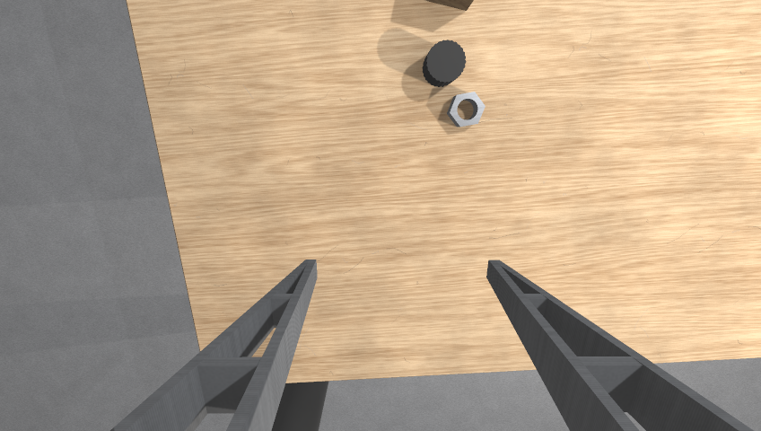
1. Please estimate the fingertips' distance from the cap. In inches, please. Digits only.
7.4
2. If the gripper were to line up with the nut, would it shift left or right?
right
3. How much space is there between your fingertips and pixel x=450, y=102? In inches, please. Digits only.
8.0
